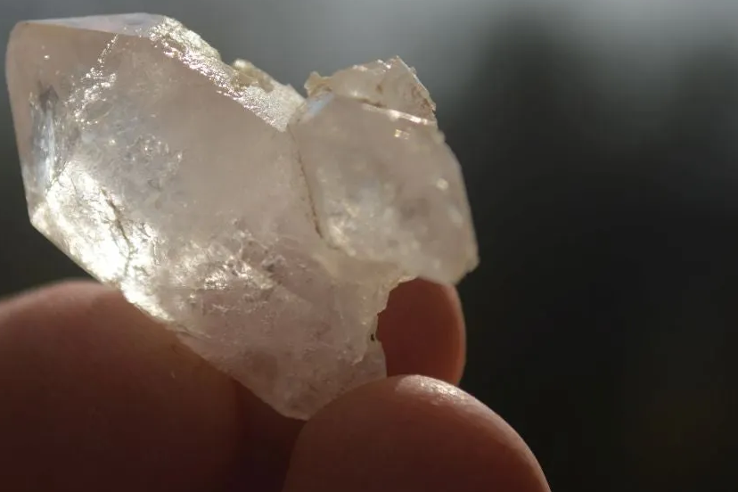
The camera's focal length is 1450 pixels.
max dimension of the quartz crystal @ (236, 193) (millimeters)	30
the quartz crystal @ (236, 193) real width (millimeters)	18
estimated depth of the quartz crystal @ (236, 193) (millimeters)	87
